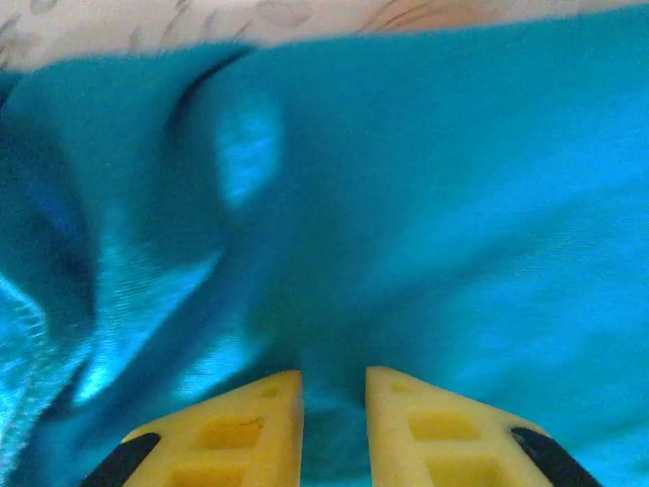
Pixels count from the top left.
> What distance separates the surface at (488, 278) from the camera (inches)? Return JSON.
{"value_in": 4}
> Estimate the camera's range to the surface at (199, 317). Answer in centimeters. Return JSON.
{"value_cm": 9}
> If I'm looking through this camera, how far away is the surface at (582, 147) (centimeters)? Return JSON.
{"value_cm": 9}
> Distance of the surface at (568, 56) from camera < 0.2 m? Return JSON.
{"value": true}
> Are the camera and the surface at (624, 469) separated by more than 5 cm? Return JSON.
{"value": true}
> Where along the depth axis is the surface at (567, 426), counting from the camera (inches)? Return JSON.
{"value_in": 4}
